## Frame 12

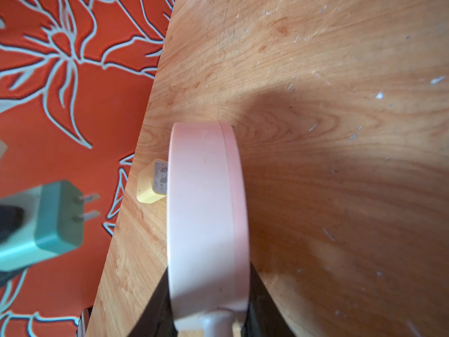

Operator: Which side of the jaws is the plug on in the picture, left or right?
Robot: Left.
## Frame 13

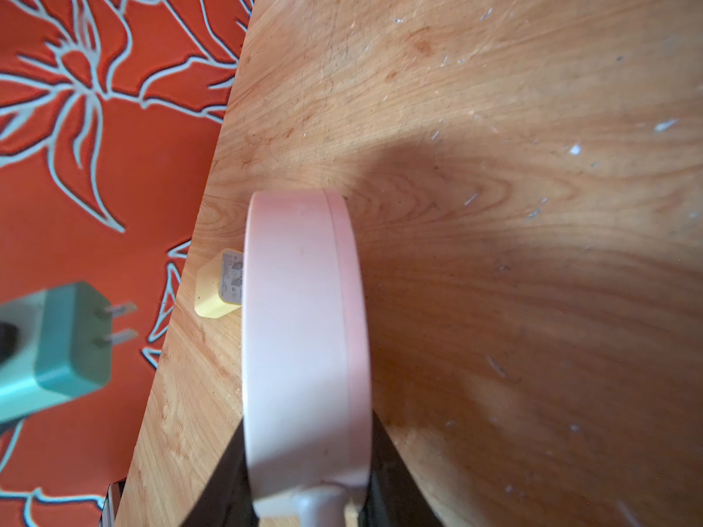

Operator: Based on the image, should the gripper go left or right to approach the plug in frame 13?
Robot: Left.
